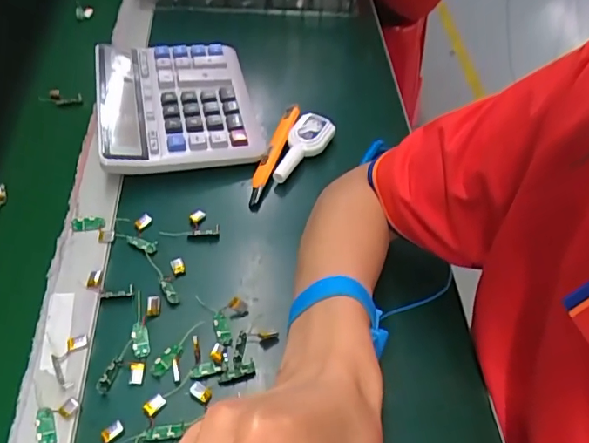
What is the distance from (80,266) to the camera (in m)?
0.436

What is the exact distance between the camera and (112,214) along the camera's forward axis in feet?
1.514

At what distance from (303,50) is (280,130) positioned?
0.248 metres

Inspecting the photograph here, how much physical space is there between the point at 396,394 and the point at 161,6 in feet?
1.922

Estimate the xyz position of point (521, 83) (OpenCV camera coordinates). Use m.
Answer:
(0.132, -0.080, 0.297)

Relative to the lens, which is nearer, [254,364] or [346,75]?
[254,364]

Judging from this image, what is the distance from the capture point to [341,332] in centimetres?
25.5

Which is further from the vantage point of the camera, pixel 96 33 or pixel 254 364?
pixel 96 33

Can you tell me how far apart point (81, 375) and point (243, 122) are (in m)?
0.263

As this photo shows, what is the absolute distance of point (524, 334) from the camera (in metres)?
0.329

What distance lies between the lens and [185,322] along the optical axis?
16.13 inches

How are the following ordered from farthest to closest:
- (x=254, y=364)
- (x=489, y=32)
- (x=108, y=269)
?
(x=489, y=32) → (x=108, y=269) → (x=254, y=364)

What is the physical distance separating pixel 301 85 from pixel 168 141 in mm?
312

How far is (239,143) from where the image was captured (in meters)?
0.497

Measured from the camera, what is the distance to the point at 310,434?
0.178m

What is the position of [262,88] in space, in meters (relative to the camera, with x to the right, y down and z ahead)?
(-0.043, -0.179, 0.688)

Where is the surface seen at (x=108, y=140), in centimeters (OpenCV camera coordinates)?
(-17.0, -7.4, 46.6)

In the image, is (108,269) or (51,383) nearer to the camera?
(51,383)

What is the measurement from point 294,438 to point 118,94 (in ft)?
1.432

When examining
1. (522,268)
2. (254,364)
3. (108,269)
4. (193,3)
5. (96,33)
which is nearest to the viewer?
(522,268)

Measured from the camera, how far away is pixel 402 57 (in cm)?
116.0

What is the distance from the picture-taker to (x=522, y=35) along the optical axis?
1385 mm

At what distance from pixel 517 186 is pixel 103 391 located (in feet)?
1.018
